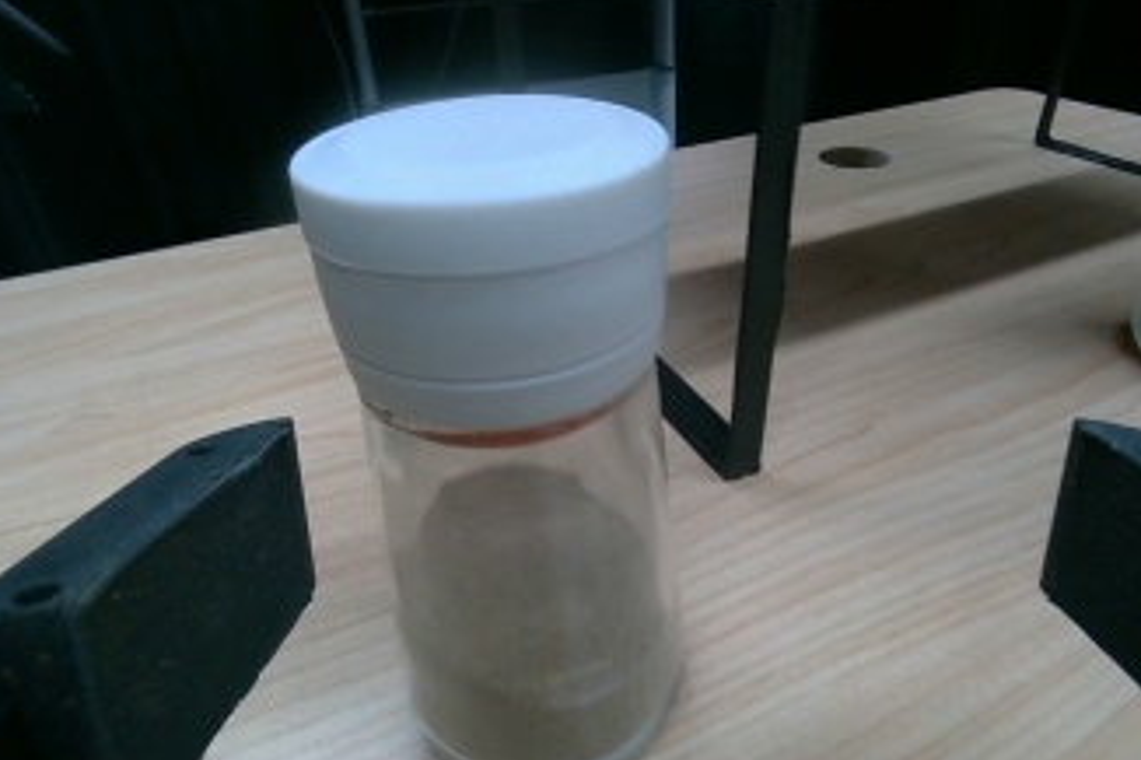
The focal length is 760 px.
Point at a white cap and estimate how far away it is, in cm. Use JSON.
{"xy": [481, 201], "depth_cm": 8.4}
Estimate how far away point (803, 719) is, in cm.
15.2
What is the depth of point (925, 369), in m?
0.255
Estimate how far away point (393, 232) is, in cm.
8.6
